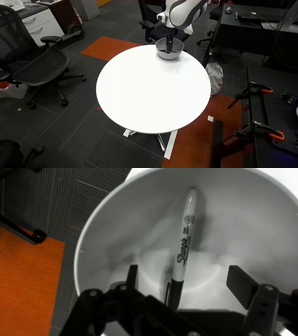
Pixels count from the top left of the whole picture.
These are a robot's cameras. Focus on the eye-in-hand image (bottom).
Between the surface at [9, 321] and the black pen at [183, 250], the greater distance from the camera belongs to the surface at [9, 321].
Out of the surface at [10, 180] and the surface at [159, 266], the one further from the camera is the surface at [10, 180].
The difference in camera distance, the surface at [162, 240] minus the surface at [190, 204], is 32mm.
